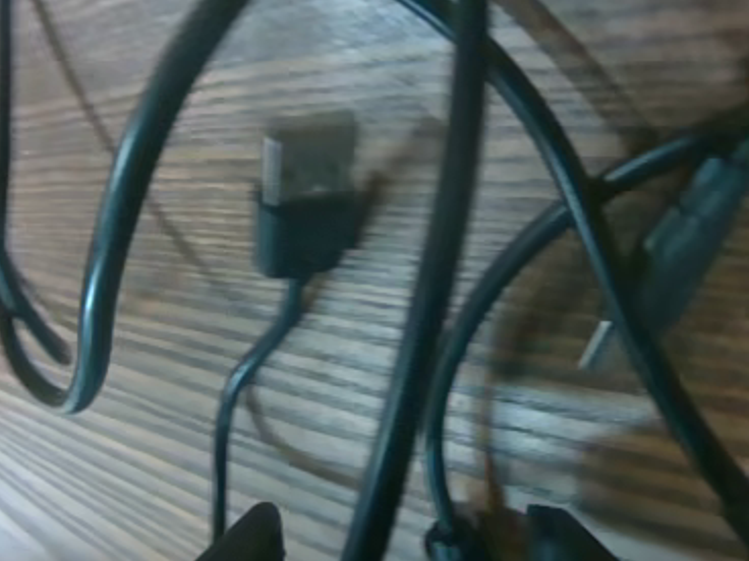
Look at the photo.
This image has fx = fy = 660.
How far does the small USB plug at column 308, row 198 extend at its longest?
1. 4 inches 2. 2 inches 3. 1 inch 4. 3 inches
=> 3
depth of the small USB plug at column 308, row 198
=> 4 inches
